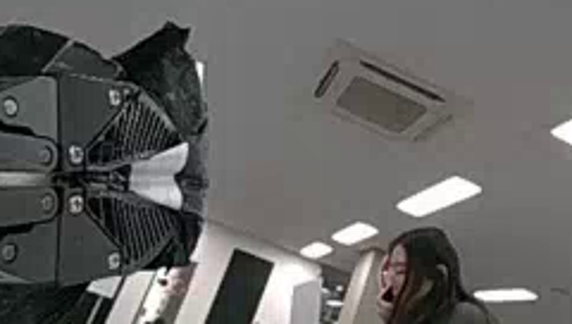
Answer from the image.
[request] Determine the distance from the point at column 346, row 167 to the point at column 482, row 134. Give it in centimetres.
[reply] about 152 centimetres
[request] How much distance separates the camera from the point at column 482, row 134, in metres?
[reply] about 3.41 metres
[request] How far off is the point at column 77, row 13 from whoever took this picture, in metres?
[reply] about 3.99 metres
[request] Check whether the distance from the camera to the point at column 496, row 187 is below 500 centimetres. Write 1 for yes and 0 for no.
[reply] 1
